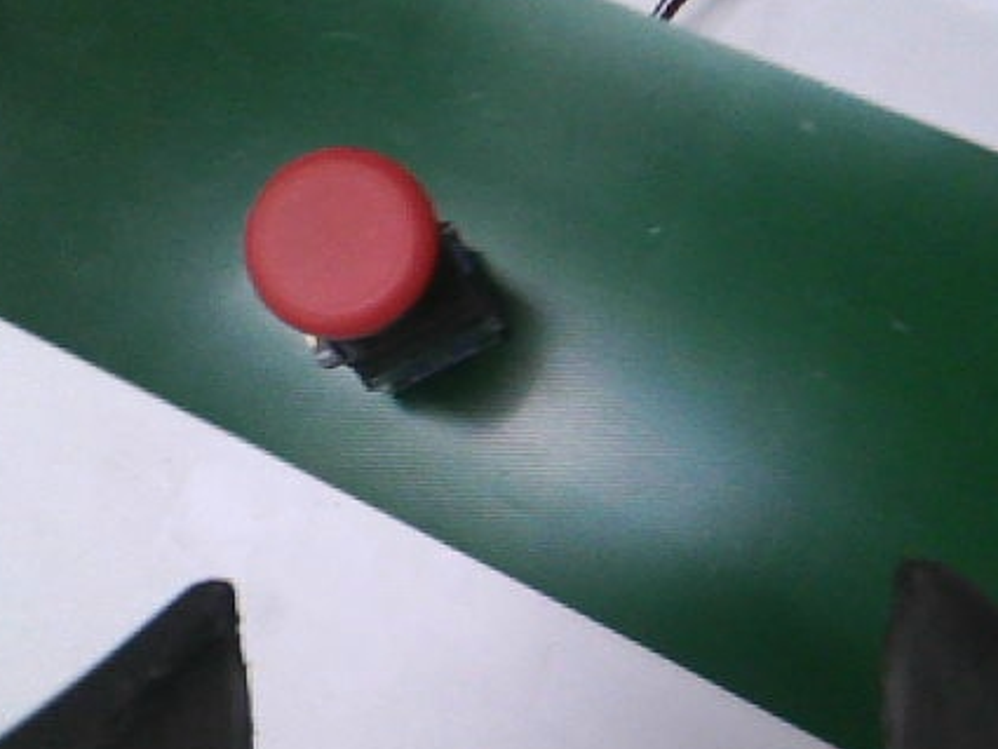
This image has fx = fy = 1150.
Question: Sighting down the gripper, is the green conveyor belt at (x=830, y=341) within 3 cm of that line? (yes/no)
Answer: No

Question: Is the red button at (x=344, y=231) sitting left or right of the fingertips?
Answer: left

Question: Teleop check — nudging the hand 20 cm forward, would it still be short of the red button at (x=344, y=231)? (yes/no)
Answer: No

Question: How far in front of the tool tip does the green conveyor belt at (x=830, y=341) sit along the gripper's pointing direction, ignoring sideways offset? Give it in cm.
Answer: 16.6

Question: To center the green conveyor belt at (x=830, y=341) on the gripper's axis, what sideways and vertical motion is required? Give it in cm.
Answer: 6.2 right, 2.7 down

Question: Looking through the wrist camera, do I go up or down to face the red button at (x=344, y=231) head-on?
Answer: up

